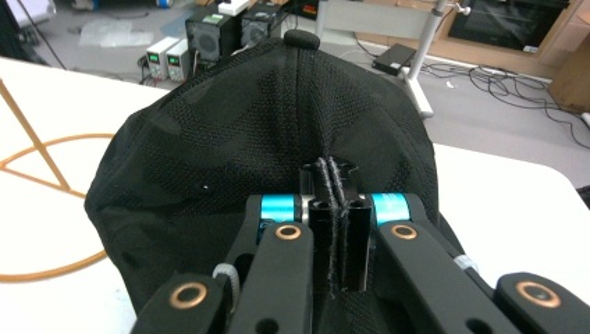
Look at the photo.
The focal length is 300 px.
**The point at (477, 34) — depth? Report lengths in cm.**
205.8 cm

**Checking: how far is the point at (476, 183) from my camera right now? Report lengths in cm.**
32.1 cm

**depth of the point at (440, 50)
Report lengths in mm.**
2125 mm

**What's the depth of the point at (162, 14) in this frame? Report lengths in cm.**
230.8 cm

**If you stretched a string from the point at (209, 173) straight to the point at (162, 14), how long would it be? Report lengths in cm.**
267.8 cm

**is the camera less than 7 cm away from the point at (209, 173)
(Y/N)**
N

